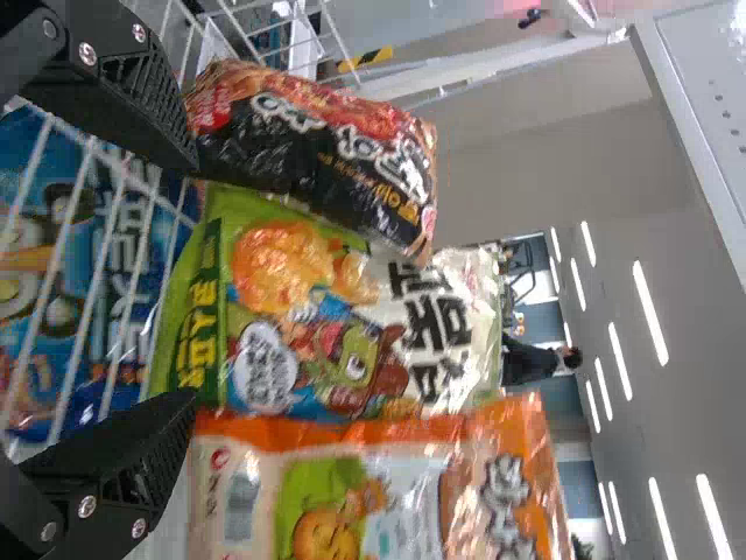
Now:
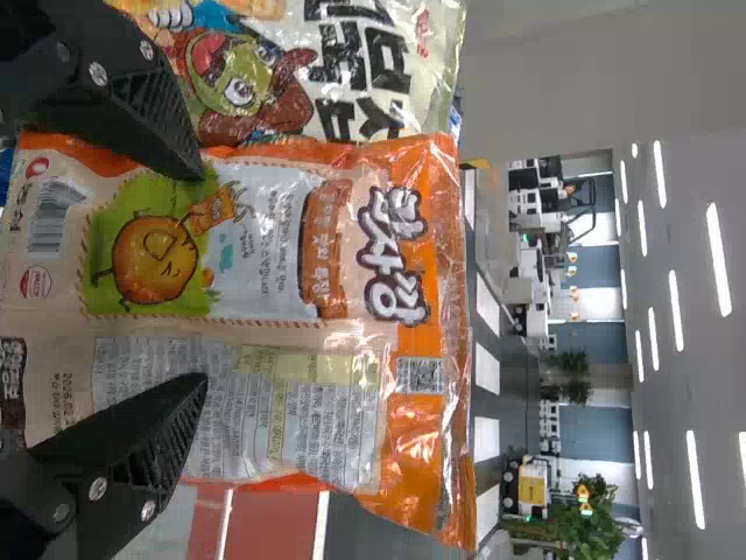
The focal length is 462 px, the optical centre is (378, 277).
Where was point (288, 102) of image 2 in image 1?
[390, 370]
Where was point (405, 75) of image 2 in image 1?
[467, 331]
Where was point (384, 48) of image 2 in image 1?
[451, 313]
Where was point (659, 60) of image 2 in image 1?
[580, 159]
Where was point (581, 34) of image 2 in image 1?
[513, 141]
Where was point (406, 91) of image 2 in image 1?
[469, 343]
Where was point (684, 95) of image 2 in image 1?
[604, 185]
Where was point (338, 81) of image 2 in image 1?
[423, 346]
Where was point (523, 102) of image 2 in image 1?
[469, 196]
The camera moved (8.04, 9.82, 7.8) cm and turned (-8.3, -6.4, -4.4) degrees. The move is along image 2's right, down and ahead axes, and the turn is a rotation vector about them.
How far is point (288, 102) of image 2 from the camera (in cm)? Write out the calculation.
Same point in image 1: (390, 370)
Lens distortion: small
With the camera's turn undone = (390, 370) rotated by (8.3, 6.4, 4.4) degrees = (437, 305)
Shift in y = 305 - 102 = 203 px
Pixels from centre = 305 - 277 = 28 px
Depth = (focal length * move down - pixels from centre * move ahead) / shift = (462 * 9.82 - 28 * 7.8) / 203 = (4536.84 - 218.4) / 203 = 4318.44 / 203 = 21.3 cm
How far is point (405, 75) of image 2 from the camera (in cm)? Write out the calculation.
Same point in image 1: (467, 331)
Lens distortion: small
With the camera's turn undone = (467, 331) rotated by (8.3, 6.4, 4.4) degrees = (519, 273)
Shift in y = 273 - 75 = 198 px
Pixels from centre = 273 - 277 = -4 px
Depth = (focal length * move down - pixels from centre * move ahead) / shift = (462 * 9.82 - (-4) * 7.8) / 198 = (4536.84 - (-31.2)) / 198 = 4568.04 / 198 = 23.1 cm
